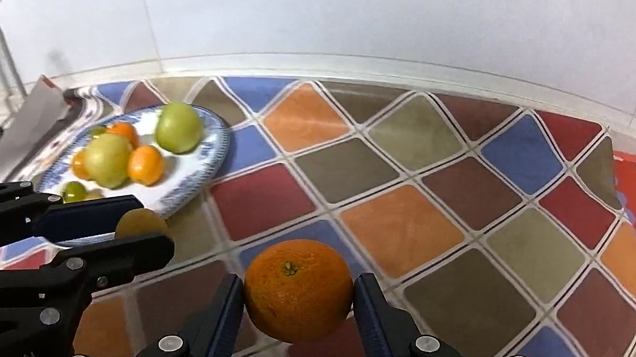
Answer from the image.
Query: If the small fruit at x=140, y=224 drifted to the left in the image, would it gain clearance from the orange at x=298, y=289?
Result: yes
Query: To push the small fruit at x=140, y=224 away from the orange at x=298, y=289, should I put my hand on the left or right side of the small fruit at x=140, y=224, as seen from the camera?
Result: right
